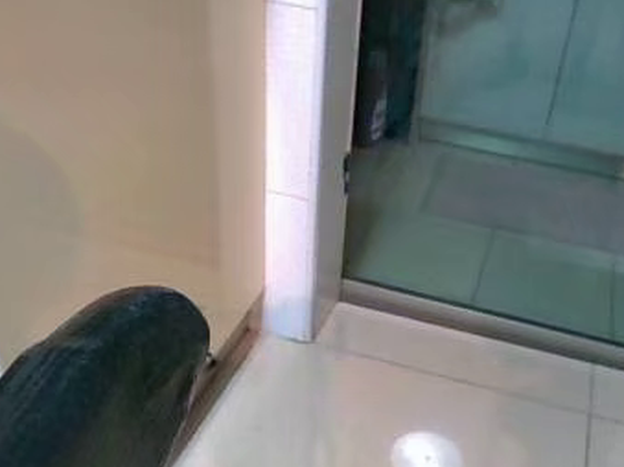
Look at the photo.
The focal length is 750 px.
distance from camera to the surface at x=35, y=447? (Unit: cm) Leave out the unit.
6.6

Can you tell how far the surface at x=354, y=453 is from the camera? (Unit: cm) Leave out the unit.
101.2

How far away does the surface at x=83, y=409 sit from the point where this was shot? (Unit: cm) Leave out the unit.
7.1

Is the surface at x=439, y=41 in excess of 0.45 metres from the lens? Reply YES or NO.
YES

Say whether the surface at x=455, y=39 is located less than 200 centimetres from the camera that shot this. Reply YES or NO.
YES

